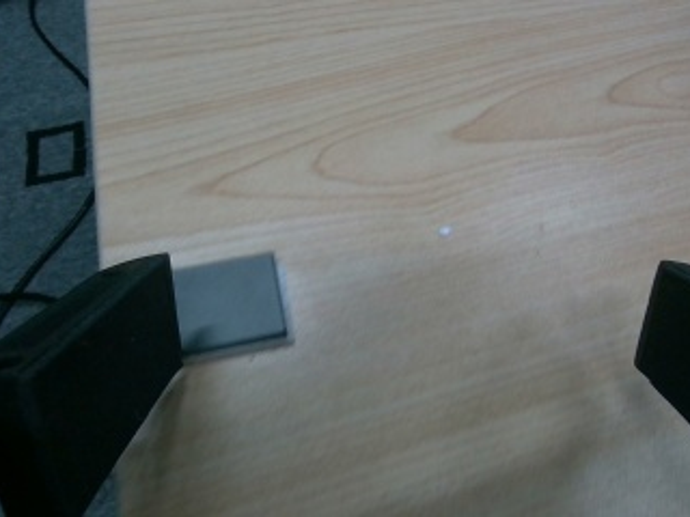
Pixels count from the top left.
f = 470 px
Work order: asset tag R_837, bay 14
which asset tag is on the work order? The asset tag is R_837.
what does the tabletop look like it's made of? It looks like wood or a wood-grain laminate.
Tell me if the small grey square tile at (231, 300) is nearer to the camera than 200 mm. yes
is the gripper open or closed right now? The gripper is open, with a wide gap between its two fingers.
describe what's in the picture Two black gripper fingers are held over a light wood-grain table with a flat grey square piece near its left edge, and a dark carpet with black cables is visible beyond that edge.
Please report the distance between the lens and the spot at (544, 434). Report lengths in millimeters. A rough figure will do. 99 mm
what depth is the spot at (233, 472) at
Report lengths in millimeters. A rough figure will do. 95 mm
